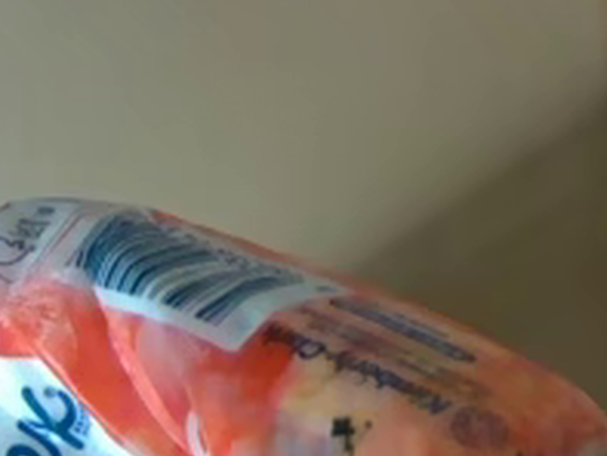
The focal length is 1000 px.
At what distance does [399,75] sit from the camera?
0.634 m

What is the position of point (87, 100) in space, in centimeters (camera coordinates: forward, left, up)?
(49.4, 10.4, 6.2)

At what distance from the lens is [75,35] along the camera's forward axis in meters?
0.449

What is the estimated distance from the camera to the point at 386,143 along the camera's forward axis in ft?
2.313

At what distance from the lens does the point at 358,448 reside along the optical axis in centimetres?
7.3

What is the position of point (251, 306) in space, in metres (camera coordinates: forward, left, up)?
(0.087, 0.004, -0.007)

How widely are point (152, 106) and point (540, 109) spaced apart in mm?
372

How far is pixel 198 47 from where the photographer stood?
50.2cm

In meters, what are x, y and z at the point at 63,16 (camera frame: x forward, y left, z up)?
(0.434, 0.102, 0.090)

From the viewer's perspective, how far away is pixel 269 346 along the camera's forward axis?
8.2cm

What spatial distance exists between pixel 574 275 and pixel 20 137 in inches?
19.47

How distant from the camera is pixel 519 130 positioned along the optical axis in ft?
2.615

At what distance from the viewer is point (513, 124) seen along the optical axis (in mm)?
785

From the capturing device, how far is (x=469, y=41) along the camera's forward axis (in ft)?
2.089
